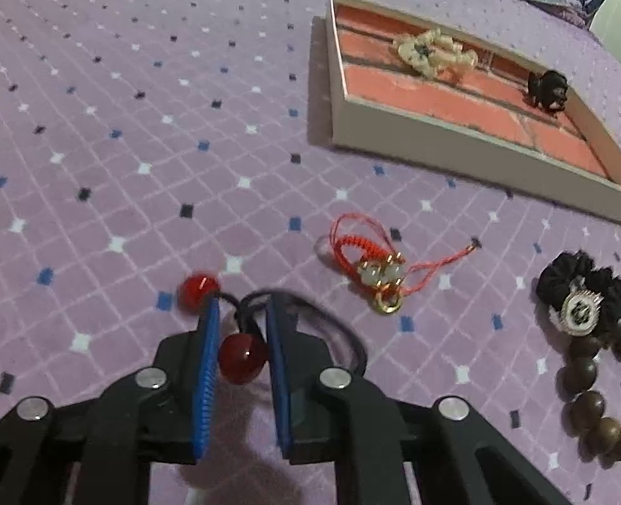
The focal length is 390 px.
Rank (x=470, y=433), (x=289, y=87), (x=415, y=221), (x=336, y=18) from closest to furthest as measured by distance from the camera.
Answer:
(x=470, y=433)
(x=415, y=221)
(x=289, y=87)
(x=336, y=18)

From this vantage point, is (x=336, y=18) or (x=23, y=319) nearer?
(x=23, y=319)

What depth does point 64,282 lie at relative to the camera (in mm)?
136

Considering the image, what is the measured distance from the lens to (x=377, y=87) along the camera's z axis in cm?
29.1

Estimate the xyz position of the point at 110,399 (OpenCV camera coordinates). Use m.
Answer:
(-0.039, 0.031, 0.068)

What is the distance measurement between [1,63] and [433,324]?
1.194 feet

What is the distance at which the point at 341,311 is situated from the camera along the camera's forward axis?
165 mm

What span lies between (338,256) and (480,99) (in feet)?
0.862

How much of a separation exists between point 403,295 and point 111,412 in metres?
0.139

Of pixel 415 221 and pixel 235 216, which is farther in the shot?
pixel 415 221

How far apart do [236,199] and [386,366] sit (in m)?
0.106

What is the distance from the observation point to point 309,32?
1.104 ft

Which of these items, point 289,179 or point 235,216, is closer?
point 235,216

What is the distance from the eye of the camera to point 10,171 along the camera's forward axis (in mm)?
160

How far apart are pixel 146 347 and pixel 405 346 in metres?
0.105

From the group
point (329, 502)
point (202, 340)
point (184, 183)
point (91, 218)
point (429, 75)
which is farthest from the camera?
point (429, 75)

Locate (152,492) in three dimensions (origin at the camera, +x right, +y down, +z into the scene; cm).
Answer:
(-4.7, 8.1, 10.3)

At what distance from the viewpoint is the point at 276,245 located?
17.7cm

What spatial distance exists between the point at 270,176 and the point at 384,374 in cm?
11.6

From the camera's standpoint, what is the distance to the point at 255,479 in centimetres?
11.6

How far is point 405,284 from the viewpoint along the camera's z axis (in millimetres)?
181

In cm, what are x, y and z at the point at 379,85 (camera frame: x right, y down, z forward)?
(6.0, -13.2, 29.3)

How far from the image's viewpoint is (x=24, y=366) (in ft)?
0.367
